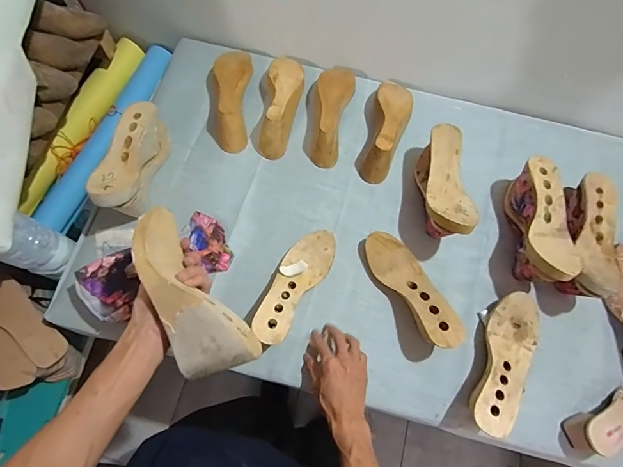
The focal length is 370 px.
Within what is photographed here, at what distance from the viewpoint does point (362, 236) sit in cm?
74.6

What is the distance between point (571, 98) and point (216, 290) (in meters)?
0.894

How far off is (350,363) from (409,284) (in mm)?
189

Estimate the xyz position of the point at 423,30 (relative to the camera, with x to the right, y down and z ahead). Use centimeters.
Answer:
(27.9, -50.5, 92.1)

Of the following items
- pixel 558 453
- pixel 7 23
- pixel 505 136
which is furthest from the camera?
pixel 505 136

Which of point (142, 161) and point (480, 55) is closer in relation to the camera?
point (142, 161)

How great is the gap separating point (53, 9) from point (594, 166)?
3.994ft

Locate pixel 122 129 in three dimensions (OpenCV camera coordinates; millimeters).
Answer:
(-351, -193, 688)

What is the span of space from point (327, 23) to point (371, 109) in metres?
0.262

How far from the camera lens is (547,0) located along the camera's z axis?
80.7cm

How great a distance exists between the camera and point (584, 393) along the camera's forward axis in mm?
673

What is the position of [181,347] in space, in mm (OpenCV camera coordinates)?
(-149, 130, 422)

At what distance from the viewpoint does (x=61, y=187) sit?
83.6 centimetres

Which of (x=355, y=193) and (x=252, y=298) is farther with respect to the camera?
(x=355, y=193)

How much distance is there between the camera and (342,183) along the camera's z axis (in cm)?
78.3

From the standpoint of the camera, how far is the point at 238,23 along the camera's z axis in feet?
2.797

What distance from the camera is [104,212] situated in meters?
0.749

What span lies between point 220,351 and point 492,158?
0.724m

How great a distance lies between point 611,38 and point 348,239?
704 mm

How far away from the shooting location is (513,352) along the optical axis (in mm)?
647

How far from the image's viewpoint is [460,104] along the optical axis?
0.875 metres

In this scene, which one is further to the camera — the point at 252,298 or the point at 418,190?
the point at 418,190

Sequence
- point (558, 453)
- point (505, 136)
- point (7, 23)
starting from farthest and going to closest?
point (505, 136) → point (558, 453) → point (7, 23)
